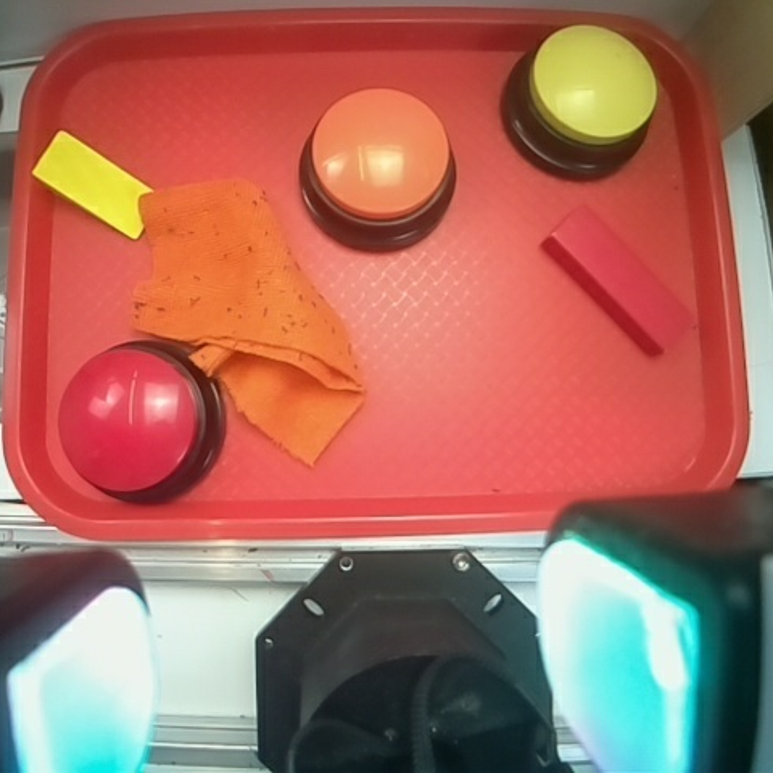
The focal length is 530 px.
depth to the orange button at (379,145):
27.4 centimeters
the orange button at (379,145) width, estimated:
7.1 centimeters
